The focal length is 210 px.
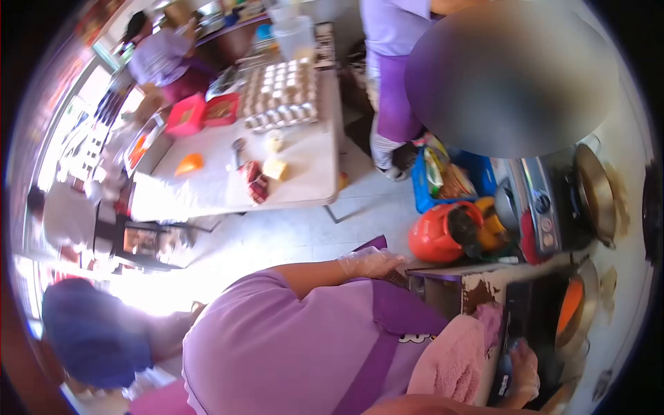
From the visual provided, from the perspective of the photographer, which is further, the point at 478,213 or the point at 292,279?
the point at 478,213

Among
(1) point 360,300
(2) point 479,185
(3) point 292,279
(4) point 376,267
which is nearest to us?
(1) point 360,300

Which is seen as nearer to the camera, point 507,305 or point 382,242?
point 507,305

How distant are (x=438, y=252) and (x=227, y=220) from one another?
4.854ft

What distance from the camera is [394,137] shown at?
0.99 m

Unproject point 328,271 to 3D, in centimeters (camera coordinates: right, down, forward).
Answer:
(-1.6, 12.1, 43.0)

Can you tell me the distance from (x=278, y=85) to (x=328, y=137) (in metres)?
0.28

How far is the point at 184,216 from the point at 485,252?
147.9 centimetres

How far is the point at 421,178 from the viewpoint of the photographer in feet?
4.07

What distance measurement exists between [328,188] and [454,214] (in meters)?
0.54

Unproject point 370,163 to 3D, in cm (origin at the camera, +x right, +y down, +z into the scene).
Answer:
(24.2, -35.3, 146.7)

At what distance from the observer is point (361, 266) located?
44.5 cm

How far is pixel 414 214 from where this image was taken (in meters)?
1.41

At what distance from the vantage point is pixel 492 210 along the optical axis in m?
0.84

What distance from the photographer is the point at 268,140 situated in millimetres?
707

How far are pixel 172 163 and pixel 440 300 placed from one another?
1.44 m

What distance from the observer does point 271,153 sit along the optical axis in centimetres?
72.0

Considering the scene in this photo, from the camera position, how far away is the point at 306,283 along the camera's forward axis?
0.41 metres

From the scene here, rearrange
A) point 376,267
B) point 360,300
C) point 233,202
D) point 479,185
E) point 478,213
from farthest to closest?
point 479,185, point 478,213, point 233,202, point 376,267, point 360,300

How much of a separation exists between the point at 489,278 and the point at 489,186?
84.9 cm

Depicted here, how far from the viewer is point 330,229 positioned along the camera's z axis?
1349 mm

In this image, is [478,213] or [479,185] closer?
[478,213]

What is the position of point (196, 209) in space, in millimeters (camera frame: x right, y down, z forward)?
(-575, -16, 740)
